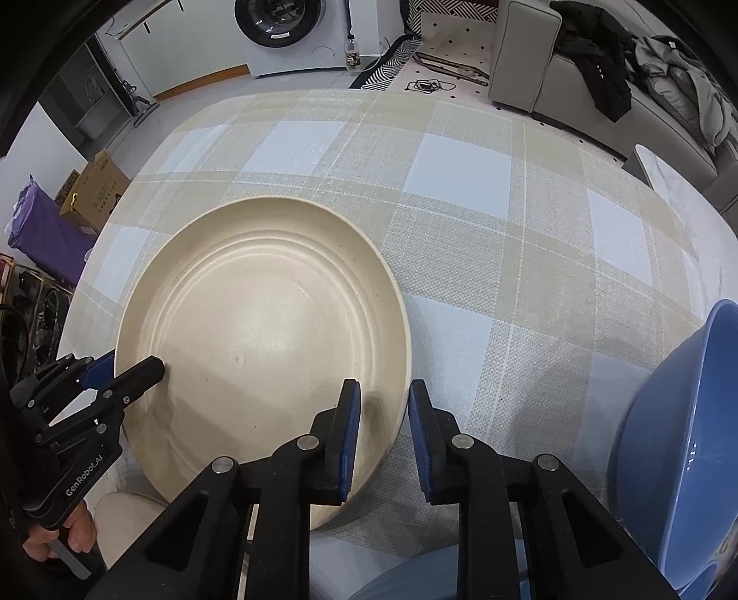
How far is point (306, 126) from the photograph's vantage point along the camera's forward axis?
0.23 m

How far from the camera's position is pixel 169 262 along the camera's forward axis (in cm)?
15.0

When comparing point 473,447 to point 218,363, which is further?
point 218,363

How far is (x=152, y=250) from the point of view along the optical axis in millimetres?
198

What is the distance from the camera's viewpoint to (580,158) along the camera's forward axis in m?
0.21

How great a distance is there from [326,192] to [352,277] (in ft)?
0.30

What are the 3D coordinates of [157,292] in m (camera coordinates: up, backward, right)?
(0.018, -0.150, -0.155)

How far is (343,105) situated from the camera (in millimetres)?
235

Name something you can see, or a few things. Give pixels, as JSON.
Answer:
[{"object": "blue bowl", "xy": [683, 439]}]

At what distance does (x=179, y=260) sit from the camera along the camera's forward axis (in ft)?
0.51

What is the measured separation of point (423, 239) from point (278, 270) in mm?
97

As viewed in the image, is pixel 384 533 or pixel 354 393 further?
pixel 384 533

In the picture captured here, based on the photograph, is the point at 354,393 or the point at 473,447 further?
the point at 354,393

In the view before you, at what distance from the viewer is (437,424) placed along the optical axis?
0.276 ft

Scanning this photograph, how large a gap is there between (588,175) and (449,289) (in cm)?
21.1

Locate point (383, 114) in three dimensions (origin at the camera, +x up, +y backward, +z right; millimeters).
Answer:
(203, -228, 2)

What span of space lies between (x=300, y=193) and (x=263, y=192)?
0.03 meters

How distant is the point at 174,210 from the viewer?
20.8 centimetres
